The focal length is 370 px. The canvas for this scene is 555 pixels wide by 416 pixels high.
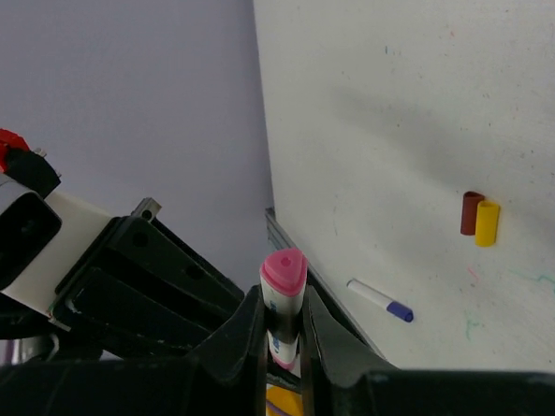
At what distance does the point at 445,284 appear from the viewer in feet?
1.008

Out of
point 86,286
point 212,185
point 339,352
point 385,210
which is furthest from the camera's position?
point 212,185

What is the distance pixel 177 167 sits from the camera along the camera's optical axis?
700mm

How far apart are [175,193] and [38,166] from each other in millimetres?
565

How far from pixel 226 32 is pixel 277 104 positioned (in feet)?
0.532

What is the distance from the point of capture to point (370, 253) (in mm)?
421

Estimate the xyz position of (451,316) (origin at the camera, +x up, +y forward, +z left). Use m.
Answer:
(-0.093, 0.309, -0.150)

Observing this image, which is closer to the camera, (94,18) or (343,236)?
(343,236)

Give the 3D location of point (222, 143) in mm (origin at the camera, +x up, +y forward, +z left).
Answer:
(123, 711, 105)

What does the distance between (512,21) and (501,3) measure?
0.043 feet

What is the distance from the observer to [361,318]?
0.485 metres

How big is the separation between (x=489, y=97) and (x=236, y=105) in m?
0.524

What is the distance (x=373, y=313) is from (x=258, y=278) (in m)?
0.473

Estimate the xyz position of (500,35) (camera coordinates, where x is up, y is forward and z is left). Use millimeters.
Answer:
(100, 208, -129)

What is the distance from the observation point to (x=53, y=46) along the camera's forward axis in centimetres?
55.2

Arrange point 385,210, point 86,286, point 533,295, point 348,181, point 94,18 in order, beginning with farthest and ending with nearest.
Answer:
point 94,18 > point 348,181 > point 385,210 > point 533,295 > point 86,286

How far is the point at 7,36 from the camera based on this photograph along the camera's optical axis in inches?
20.87

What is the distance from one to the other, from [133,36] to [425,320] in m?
0.578

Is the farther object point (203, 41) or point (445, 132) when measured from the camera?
point (203, 41)

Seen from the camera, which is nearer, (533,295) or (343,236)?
(533,295)

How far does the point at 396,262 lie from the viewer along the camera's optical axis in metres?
0.372

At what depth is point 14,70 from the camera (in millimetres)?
548

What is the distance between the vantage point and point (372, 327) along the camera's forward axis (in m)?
0.462
